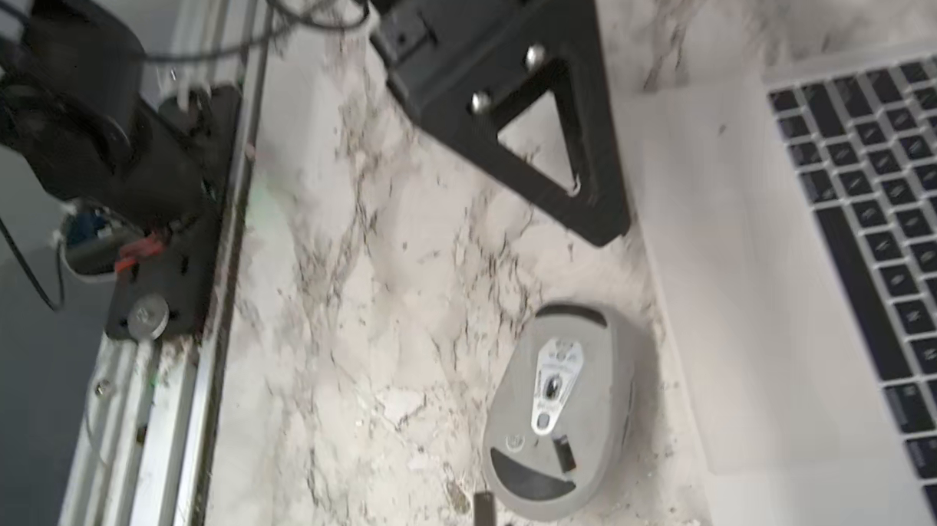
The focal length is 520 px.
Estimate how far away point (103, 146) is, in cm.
29.7
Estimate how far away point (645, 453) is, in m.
0.27
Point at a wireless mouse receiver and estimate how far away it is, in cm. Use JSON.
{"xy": [485, 513], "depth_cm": 10.6}
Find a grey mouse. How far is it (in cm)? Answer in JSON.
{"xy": [563, 411], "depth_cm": 24.6}
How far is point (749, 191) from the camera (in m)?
0.30
